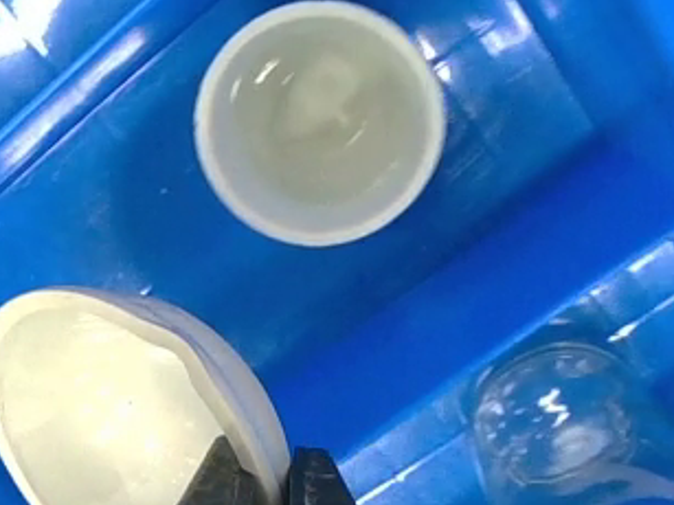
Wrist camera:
- sensor-to-white round dish at <110, 427> distance (m): 0.141
- sensor-to-smaller white dish at <319, 121> distance (m): 0.168
- sensor-to-point at <260, 34> distance (m): 0.160
